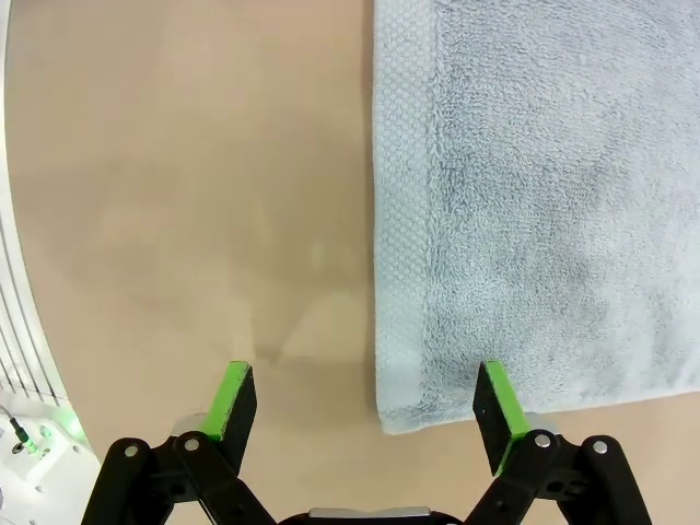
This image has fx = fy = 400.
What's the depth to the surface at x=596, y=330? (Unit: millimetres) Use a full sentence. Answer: The surface at x=596, y=330 appears at a camera distance of 148 mm.
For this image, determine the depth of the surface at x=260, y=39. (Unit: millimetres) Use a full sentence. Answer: The estimated depth of the surface at x=260, y=39 from the camera is 112 mm.
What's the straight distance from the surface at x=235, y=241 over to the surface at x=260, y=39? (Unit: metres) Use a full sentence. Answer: Going straight from the surface at x=235, y=241 to the surface at x=260, y=39 covers 0.071 m.
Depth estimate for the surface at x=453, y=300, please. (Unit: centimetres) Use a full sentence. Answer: From the viewpoint of this photo, the surface at x=453, y=300 is 14.4 cm away.
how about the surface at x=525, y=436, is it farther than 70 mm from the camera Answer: Yes.
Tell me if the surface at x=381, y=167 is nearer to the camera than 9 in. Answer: Yes.
